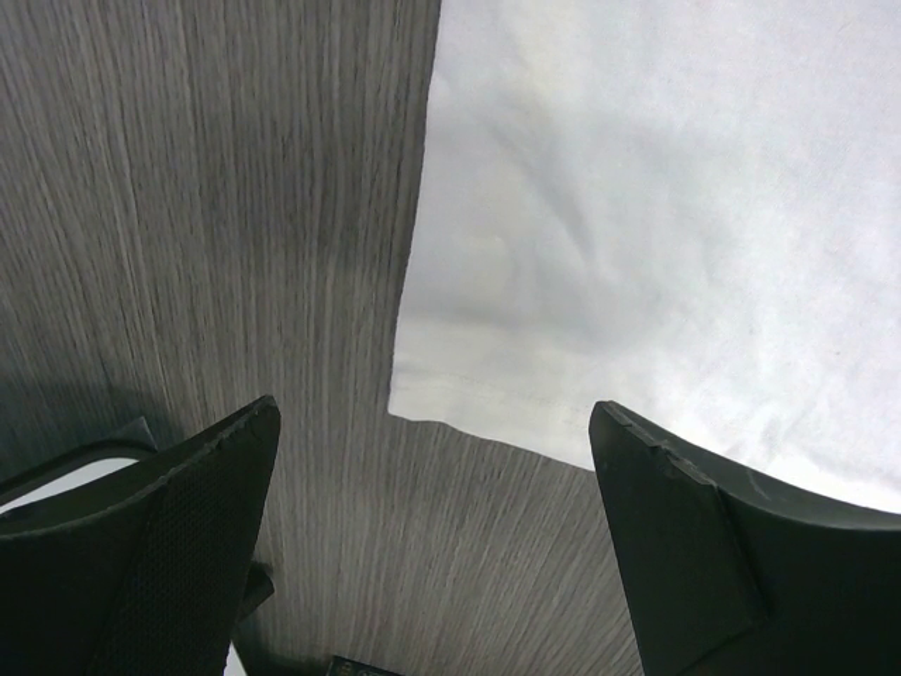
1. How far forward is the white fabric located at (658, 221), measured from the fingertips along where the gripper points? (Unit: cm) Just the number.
3.4
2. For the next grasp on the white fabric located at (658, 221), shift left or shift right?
right
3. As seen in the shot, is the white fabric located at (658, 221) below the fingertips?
no
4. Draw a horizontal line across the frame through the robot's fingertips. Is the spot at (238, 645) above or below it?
below
